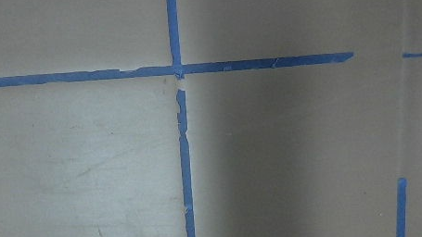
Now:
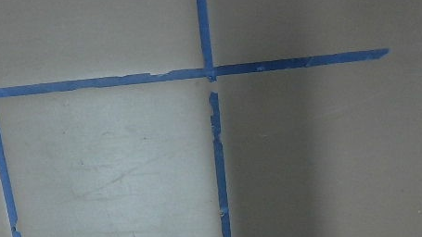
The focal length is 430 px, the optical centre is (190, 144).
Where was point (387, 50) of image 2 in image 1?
[351, 54]
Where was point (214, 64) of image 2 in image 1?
[182, 62]
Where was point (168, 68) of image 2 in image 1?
[136, 65]
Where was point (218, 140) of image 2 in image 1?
[184, 137]
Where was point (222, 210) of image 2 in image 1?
[186, 207]
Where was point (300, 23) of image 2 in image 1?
[265, 25]
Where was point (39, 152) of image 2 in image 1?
[8, 143]
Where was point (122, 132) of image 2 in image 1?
[90, 127]
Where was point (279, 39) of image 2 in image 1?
[245, 40]
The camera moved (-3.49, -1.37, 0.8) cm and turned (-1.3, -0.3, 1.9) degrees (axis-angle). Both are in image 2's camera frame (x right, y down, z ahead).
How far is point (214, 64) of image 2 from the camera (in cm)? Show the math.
Match in image 1: (182, 62)
Lens distortion: small
Without the rotation = (182, 62) rotated by (1.3, 0.3, -1.9) degrees = (181, 52)
Parallax in x = 181 − 214 = -33 px
Pixels from centre = 181 − 190 = -9 px
Depth = (focal length × move right − pixels from centre × move ahead) / parallax = (430 × (-3.49) − (-9) × 0.8) / (-33) = (-1500.7 − (-7.2)) / (-33) = -1493.5 / (-33) = 45.3 cm
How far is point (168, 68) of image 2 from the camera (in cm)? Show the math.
Match in image 1: (136, 65)
Lens distortion: small
Without the rotation = (136, 65) rotated by (1.3, 0.3, -1.9) degrees = (135, 57)
Parallax in x = 135 − 168 = -33 px
Pixels from centre = 135 − 190 = -55 px
Depth = (focal length × move right − pixels from centre × move ahead) / parallax = (430 × (-3.49) − (-55) × 0.8) / (-33) = (-1500.7 − (-44)) / (-33) = -1456.7 / (-33) = 44.1 cm
